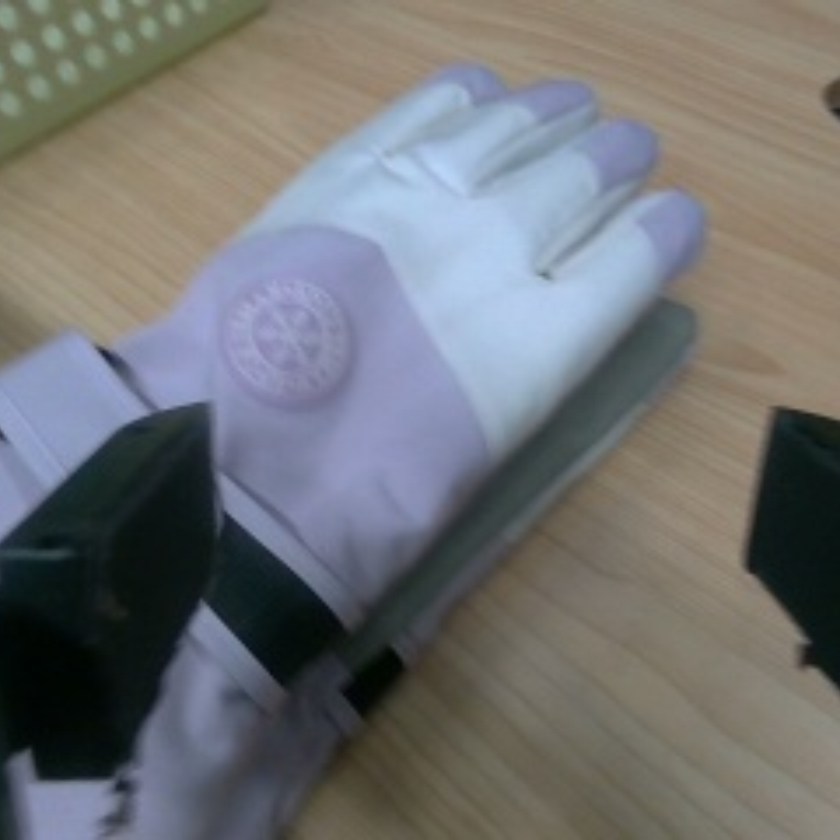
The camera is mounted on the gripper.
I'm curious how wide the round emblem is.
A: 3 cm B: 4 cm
A
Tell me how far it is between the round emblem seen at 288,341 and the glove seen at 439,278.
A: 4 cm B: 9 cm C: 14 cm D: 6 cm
A
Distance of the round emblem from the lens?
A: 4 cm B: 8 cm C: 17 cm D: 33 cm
C
